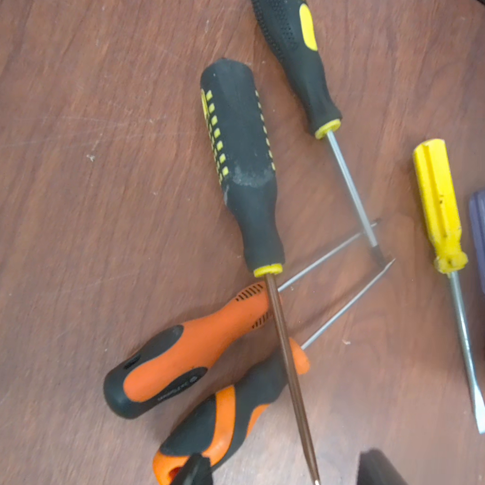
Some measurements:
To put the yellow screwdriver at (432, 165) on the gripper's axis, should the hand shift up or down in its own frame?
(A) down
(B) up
B
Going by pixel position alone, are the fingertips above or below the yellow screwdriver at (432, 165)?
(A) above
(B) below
B
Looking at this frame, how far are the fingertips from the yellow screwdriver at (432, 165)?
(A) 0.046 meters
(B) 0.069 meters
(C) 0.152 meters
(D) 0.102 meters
C
